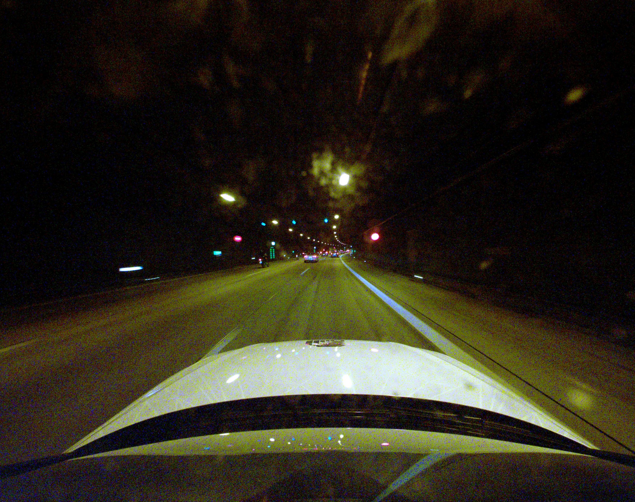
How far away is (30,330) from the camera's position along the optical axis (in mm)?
4728

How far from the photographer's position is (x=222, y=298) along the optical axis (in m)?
7.71

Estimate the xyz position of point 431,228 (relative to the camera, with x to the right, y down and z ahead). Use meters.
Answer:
(5.73, -1.11, 12.40)

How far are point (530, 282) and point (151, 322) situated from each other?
9495mm

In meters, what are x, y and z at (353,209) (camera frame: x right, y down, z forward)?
(3.08, -3.87, 23.28)

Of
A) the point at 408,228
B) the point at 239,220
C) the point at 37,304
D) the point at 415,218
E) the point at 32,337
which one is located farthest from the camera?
the point at 239,220

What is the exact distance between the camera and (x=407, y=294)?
26.5ft

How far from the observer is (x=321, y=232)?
150ft

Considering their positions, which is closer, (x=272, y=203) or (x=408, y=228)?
(x=408, y=228)

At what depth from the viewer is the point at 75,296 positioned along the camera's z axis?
27.8 feet

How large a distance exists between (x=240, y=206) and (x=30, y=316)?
51.5 ft

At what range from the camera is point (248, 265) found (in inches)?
1045

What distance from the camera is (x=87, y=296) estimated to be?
27.6ft

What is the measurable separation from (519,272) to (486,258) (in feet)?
4.83

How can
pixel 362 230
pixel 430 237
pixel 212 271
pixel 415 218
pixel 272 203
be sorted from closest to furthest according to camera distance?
1. pixel 430 237
2. pixel 415 218
3. pixel 212 271
4. pixel 272 203
5. pixel 362 230

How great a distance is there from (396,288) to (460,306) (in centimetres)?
321

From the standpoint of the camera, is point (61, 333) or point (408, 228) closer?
point (61, 333)

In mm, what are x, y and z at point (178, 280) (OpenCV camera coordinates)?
(-7954, 1670, 13178)

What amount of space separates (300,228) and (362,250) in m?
12.8

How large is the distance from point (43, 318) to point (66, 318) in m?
0.52

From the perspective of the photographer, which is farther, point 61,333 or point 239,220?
point 239,220

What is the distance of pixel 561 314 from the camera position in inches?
198

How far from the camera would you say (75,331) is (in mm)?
4626
